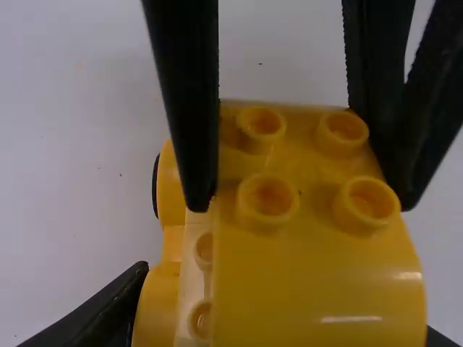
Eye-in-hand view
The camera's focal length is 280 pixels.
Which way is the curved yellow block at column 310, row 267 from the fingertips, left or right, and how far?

Right 11 mm

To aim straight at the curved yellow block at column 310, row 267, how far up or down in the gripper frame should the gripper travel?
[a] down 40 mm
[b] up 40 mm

b

